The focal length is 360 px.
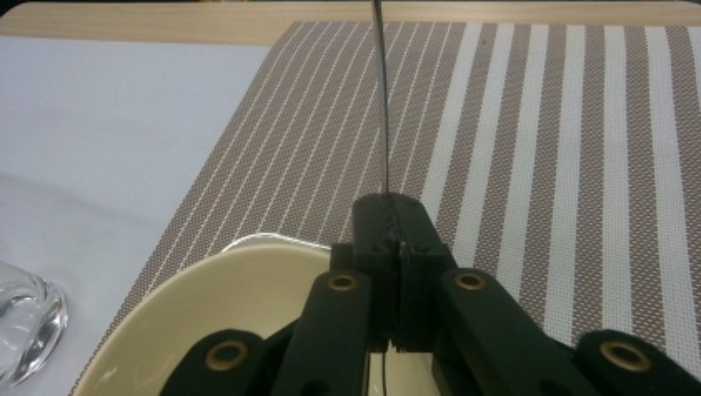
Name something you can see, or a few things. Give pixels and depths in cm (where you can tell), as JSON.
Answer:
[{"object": "thin metal utensil handle", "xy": [382, 99]}, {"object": "striped placemat", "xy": [538, 123], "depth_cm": 21.5}, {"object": "small cream bowl", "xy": [215, 305], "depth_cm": 14.2}]

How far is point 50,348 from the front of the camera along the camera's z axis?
204mm

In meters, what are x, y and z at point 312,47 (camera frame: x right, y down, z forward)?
(-0.031, -0.122, 0.293)

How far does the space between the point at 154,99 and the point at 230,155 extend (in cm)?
11.0

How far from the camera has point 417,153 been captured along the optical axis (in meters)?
0.22

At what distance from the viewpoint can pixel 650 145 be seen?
0.20 meters

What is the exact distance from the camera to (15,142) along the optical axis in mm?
311

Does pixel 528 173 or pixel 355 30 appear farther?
pixel 355 30

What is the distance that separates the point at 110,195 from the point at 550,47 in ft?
1.06

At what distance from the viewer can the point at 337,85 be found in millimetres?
265

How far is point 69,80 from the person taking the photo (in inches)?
13.50

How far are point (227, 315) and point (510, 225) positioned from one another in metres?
0.14

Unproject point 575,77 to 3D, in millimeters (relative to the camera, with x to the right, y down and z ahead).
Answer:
(142, -76, 227)

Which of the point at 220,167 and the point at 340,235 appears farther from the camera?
the point at 220,167

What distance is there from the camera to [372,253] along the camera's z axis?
0.08 metres

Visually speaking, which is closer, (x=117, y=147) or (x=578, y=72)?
(x=578, y=72)

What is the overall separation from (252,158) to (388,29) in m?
0.15

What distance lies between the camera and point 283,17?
35.1cm
